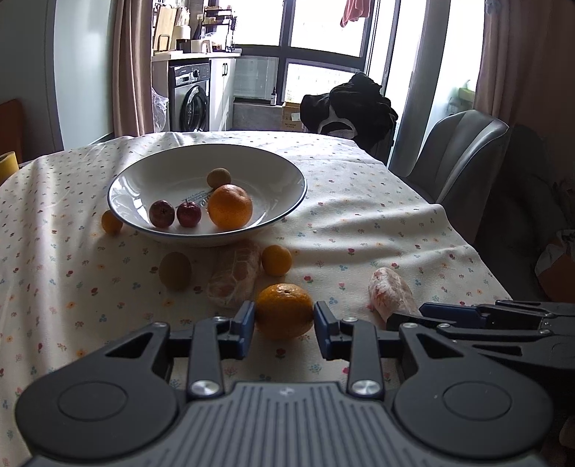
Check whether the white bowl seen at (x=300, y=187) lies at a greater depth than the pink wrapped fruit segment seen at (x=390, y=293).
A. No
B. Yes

B

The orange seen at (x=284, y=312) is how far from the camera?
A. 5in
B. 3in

A

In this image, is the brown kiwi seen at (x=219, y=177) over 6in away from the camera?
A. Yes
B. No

A

